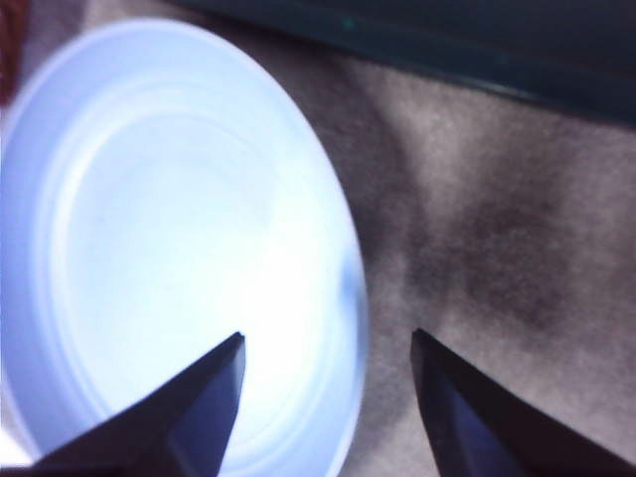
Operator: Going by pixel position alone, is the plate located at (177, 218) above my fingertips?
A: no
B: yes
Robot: B
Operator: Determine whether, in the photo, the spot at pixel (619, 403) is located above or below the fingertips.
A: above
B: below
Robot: B
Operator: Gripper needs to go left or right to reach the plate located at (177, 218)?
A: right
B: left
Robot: B
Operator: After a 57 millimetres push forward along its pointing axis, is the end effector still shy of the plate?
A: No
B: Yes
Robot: B
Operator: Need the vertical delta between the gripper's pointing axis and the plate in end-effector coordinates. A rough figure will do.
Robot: up by 12 millimetres
